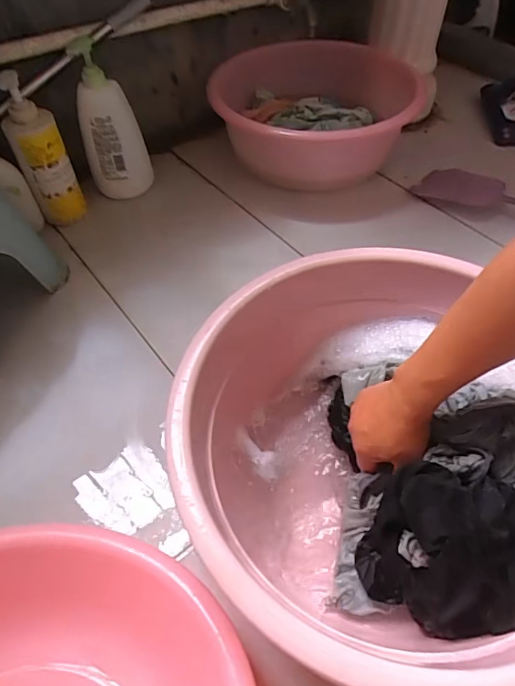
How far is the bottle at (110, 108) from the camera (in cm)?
82.6
